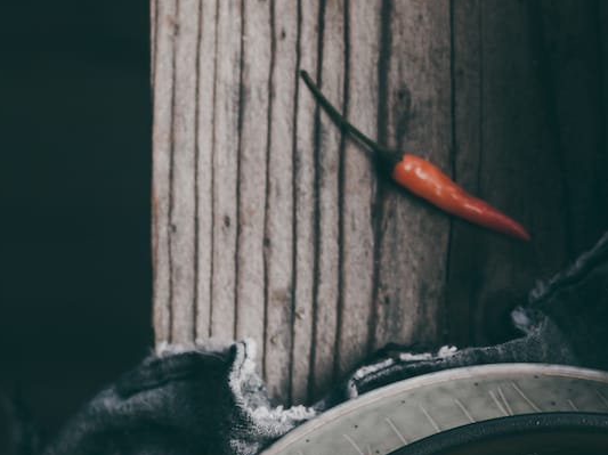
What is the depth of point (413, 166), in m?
0.824
